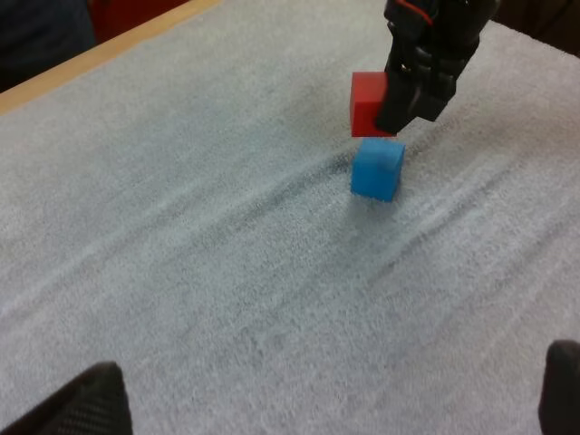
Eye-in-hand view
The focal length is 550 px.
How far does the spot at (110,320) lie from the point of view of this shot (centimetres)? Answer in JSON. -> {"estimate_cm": 43.1}
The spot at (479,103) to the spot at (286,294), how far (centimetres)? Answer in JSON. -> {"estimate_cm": 31.0}
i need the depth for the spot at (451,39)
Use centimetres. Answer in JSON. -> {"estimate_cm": 38.0}
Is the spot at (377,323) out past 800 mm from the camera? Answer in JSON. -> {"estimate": false}
